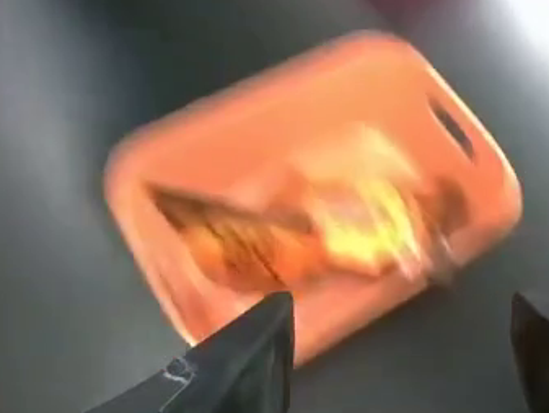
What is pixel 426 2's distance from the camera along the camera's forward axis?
1.544 feet

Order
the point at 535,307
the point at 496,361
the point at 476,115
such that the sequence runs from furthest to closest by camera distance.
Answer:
the point at 476,115, the point at 496,361, the point at 535,307

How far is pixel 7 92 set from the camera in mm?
443

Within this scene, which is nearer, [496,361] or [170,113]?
[496,361]

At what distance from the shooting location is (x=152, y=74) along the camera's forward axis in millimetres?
445

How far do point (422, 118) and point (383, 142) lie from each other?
0.04 meters

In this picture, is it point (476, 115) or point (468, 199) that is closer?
point (468, 199)

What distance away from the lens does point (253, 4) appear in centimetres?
47.7

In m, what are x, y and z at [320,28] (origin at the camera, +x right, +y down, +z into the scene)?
(0.041, -0.152, 0.460)

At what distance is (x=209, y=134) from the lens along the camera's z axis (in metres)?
0.33

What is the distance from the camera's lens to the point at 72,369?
13.40 inches

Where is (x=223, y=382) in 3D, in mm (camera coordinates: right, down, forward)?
(-6, 22, 69)

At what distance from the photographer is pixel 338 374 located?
32.6 cm

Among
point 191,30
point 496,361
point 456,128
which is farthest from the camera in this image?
point 191,30

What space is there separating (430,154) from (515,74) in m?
0.14

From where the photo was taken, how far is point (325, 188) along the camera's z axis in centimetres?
35.8

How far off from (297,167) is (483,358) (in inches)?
7.20

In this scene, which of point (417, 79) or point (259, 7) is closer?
point (417, 79)

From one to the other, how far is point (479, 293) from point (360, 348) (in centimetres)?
9.1

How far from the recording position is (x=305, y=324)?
1.099 ft

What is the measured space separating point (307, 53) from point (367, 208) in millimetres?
171

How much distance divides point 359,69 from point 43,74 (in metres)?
0.25

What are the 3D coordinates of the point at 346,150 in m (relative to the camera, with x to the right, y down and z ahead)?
(0.054, -0.041, 0.392)
